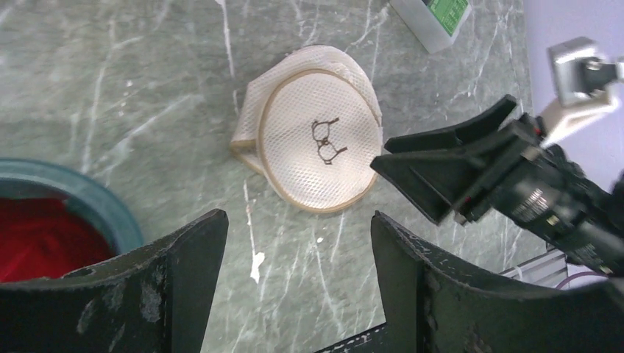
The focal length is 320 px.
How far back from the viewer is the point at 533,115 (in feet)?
2.06

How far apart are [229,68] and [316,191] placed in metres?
0.17

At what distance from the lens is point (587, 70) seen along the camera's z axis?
8.14 inches

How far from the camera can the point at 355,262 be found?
0.41 m

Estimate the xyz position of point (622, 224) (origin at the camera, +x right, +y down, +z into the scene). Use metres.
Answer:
(0.215, 0.032, 0.217)

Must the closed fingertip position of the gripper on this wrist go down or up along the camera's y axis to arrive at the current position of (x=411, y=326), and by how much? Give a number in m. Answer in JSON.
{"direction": "down", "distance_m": 0.024}

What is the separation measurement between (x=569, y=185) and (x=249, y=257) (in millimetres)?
297

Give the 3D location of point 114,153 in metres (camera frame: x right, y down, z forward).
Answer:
(-0.182, -0.023, 0.291)

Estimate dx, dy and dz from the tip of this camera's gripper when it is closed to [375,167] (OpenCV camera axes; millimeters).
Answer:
(65, -28, 143)

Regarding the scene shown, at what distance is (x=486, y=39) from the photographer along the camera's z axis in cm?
56.0

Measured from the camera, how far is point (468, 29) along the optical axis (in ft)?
1.76

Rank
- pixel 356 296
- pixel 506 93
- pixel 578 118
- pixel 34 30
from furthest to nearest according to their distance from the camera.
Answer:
pixel 506 93, pixel 356 296, pixel 34 30, pixel 578 118

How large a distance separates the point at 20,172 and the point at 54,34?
15.0 centimetres

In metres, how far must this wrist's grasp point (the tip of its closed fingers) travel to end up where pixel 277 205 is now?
0.22

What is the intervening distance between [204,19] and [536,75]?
25.55 inches

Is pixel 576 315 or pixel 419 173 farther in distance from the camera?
pixel 419 173

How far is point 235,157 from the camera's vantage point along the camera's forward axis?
1.128ft

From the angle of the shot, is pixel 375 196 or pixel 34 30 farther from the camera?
pixel 375 196

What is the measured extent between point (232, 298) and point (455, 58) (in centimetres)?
49.3

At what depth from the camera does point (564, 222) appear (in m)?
0.24

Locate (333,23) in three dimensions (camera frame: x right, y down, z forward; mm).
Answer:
(29, -200, 409)

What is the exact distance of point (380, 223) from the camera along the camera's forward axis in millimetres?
128

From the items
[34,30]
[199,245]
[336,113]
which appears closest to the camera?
[199,245]

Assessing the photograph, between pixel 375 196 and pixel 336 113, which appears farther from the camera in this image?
pixel 375 196

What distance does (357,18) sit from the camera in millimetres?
427

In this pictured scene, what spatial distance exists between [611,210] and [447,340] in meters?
0.24

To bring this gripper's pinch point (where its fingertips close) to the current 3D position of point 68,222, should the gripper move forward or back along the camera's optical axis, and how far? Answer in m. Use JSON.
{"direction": "forward", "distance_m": 0.077}
